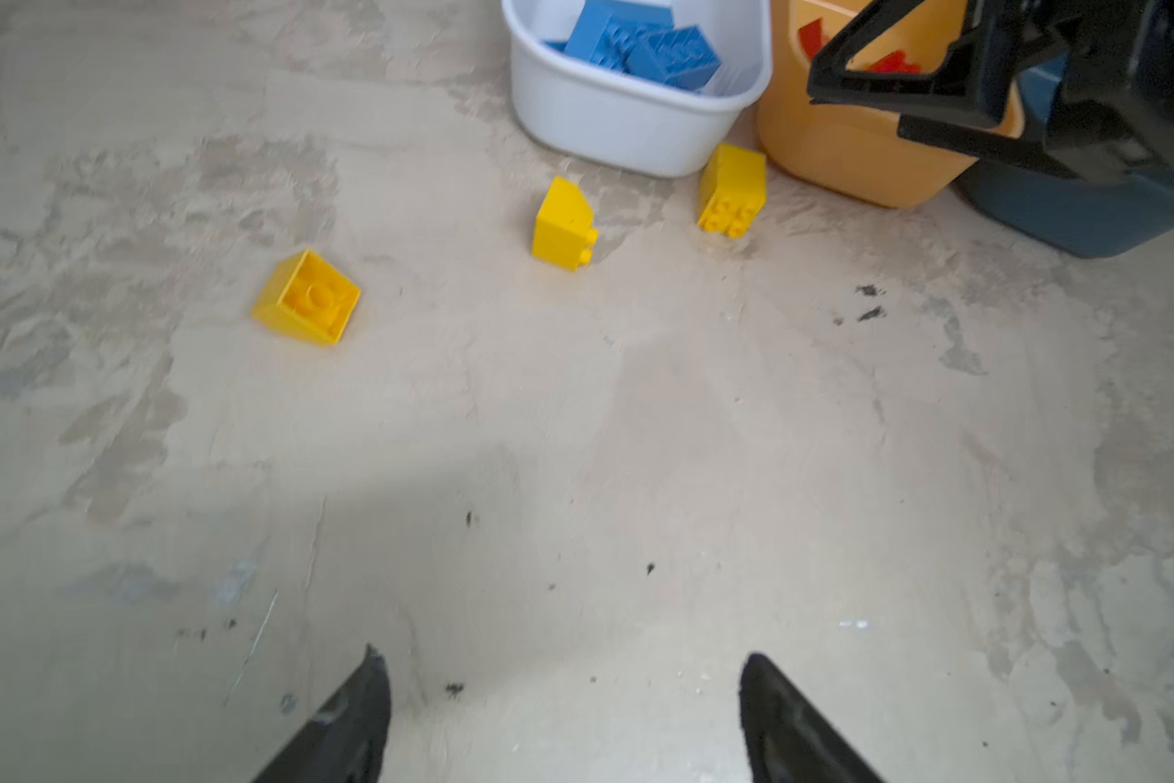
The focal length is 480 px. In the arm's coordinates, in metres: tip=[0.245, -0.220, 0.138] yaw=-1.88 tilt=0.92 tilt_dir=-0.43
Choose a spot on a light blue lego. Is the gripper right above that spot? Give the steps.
Light blue lego: pixel (612, 21)
Going straight down, the gripper lands at: (512, 661)
Gap right in the picture ≈ 0.043 m
Gap up in the picture ≈ 0.323 m
Picture right, in the arm's axes = (cos(yaw), sin(yaw)) = (cos(-1.88), sin(-1.88)) = (-0.304, -0.953)
Picture up, in the arm's axes = (-sin(yaw), cos(yaw)) = (0.953, -0.304)
Move = gap right × picture right + gap up × picture up = 0.043 × (-0.304, -0.953) + 0.323 × (0.953, -0.304) = (0.295, -0.139) m
Target = tip + move = (0.245, -0.220) + (0.295, -0.139) = (0.540, -0.359) m
Distance to move = √(0.295² + (-0.139)²) = 0.326 m
Lined up (within 0.02 m)? 0.326 ≥ 0.02, so no
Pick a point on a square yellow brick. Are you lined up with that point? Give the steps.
Square yellow brick: pixel (736, 173)
Going straight down, the gripper lands at: (512, 661)
Gap right in the picture ≈ 0.125 m
Gap up in the picture ≈ 0.252 m
Picture right, in the arm's axes = (cos(yaw), sin(yaw)) = (cos(-1.88), sin(-1.88)) = (-0.304, -0.953)
Picture up, in the arm's axes = (-sin(yaw), cos(yaw)) = (0.953, -0.304)
Move = gap right × picture right + gap up × picture up = 0.125 × (-0.304, -0.953) + 0.252 × (0.953, -0.304) = (0.202, -0.196) m
Target = tip + move = (0.245, -0.220) + (0.202, -0.196) = (0.447, -0.416) m
Distance to move = √(0.202² + (-0.196)²) = 0.281 m
Lined up (within 0.02 m)? 0.281 ≥ 0.02, so no
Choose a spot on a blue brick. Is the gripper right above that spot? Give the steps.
Blue brick: pixel (674, 56)
Going straight down, the gripper lands at: (512, 661)
Gap right in the picture ≈ 0.090 m
Gap up in the picture ≈ 0.334 m
Picture right, in the arm's axes = (cos(yaw), sin(yaw)) = (cos(-1.88), sin(-1.88)) = (-0.304, -0.953)
Picture up, in the arm's axes = (-sin(yaw), cos(yaw)) = (0.953, -0.304)
Move = gap right × picture right + gap up × picture up = 0.090 × (-0.304, -0.953) + 0.334 × (0.953, -0.304) = (0.291, -0.187) m
Target = tip + move = (0.245, -0.220) + (0.291, -0.187) = (0.536, -0.407) m
Distance to move = √(0.291² + (-0.187)²) = 0.346 m
Lined up (within 0.02 m)? 0.346 ≥ 0.02, so no
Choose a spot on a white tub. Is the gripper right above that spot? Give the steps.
White tub: pixel (626, 122)
Going straight down, the gripper lands at: (512, 661)
Gap right in the picture ≈ 0.053 m
Gap up in the picture ≈ 0.266 m
Picture right, in the arm's axes = (cos(yaw), sin(yaw)) = (cos(-1.88), sin(-1.88)) = (-0.304, -0.953)
Picture up, in the arm's axes = (-sin(yaw), cos(yaw)) = (0.953, -0.304)
Move = gap right × picture right + gap up × picture up = 0.053 × (-0.304, -0.953) + 0.266 × (0.953, -0.304) = (0.237, -0.131) m
Target = tip + move = (0.245, -0.220) + (0.237, -0.131) = (0.482, -0.351) m
Distance to move = √(0.237² + (-0.131)²) = 0.271 m
Lined up (within 0.02 m)? 0.271 ≥ 0.02, so no
